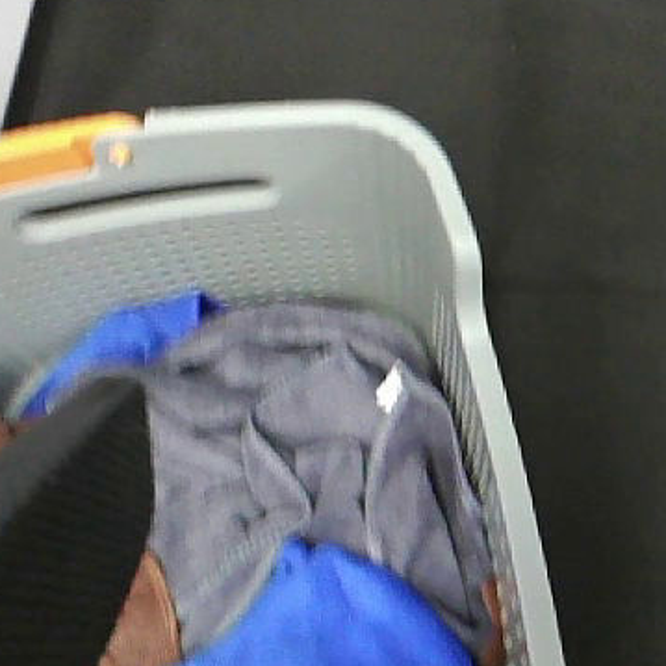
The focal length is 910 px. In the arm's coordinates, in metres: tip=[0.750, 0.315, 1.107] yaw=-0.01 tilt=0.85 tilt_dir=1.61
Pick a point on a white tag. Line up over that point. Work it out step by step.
White tag: pixel (390, 388)
Where the gripper would land: (453, 614)
Gap right in the picture ~ -0.029 m
Gap up in the picture ~ 0.101 m
Picture right, in the arm's axes = (cos(yaw), sin(yaw)) = (cos(-0.01), sin(-0.01)) = (1.000, -0.010)
Picture up, in the arm's axes = (-sin(yaw), cos(yaw)) = (0.010, 1.000)
Move = gap right * picture right + gap up * picture up = -0.029 * (1.000, -0.010) + 0.101 * (0.010, 1.000) = (-0.028, 0.101) m
New position = tip + move = (0.750, 0.315) + (-0.028, 0.101) = (0.722, 0.416) m
Length of the move = sqrt((-0.028)**2 + 0.101**2) = 0.105 m
Already lined up (within 0.02 m)? 0.105 >= 0.02, so no
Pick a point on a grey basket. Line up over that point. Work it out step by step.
Grey basket: pixel (451, 258)
Where the gripper would land: (453, 614)
Gap right in the picture ~ 0.003 m
Gap up in the picture ~ 0.116 m
Picture right, in the arm's axes = (cos(yaw), sin(yaw)) = (cos(-0.01), sin(-0.01)) = (1.000, -0.010)
Picture up, in the arm's axes = (-sin(yaw), cos(yaw)) = (0.010, 1.000)
Move = gap right * picture right + gap up * picture up = 0.003 * (1.000, -0.010) + 0.116 * (0.010, 1.000) = (0.004, 0.116) m
New position = tip + move = (0.750, 0.315) + (0.004, 0.116) = (0.754, 0.431) m
Length of the move = sqrt(0.004**2 + 0.116**2) = 0.116 m
Already lined up (within 0.02 m)? 0.116 >= 0.02, so no
